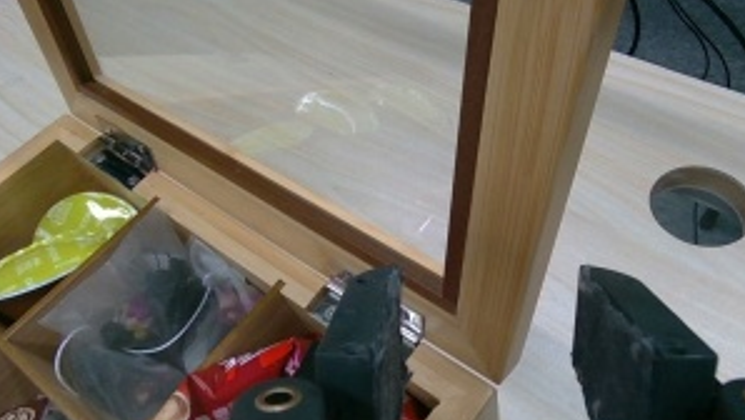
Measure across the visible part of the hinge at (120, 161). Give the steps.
True size ≈ 1.7 cm
Edges: (112, 173), (135, 140)
Apparent size = sqrt((135 - 112)^2 + (173 - 140)^2) = 40 px
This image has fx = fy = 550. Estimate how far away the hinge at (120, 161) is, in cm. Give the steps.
Distance from the camera = focal length * true size / apparent size = 550 * 1.7 / 40 = 23.4 cm
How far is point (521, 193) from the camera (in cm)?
11.5
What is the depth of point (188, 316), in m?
0.198
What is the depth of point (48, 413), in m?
0.173
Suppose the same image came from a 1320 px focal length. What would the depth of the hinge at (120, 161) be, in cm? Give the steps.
Distance from the camera = focal length * true size / apparent size = 1320 * 1.7 / 40 = 56.1 cm
